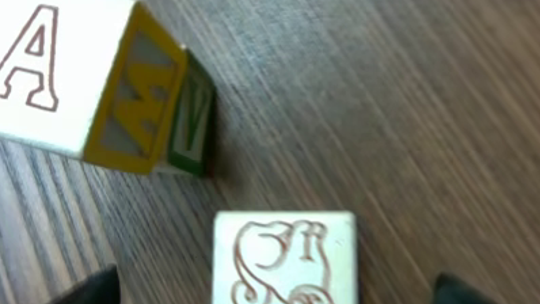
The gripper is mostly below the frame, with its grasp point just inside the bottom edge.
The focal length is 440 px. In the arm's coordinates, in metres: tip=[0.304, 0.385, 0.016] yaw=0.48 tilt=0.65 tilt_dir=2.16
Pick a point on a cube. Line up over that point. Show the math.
Cube: pixel (76, 79)
Spot straight below the gripper: (274, 294)
Offset right in the image ≈ -0.031 m
Offset up in the image ≈ 0.039 m
Image right, in the arm's axes = (cos(yaw), sin(yaw)) = (cos(0.48), sin(0.48)) = (0.887, 0.462)
Image up, in the arm's axes = (-sin(yaw), cos(yaw)) = (-0.462, 0.887)
Move = offset right × image right + offset up × image up = -0.031 × (0.887, 0.462) + 0.039 × (-0.462, 0.887) = (-0.046, 0.020) m
New position = tip + move = (0.304, 0.385) + (-0.046, 0.020) = (0.258, 0.405) m
Length of the move = √((-0.046)² + 0.020²) = 0.050 m
Lined up to begin with (within 0.02 m)? 0.050 ≥ 0.02, so no
